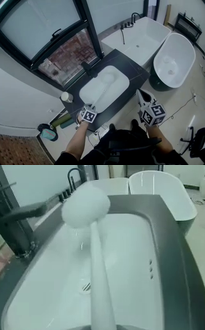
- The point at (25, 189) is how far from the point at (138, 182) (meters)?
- 1.62 meters.
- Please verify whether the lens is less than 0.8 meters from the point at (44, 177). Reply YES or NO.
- NO.
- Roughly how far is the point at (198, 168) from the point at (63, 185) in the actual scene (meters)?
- 4.41 meters.
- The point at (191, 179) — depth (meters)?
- 3.35 meters.
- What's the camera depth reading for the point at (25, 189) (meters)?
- 1.12 meters.
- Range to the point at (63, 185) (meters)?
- 1.89 meters.
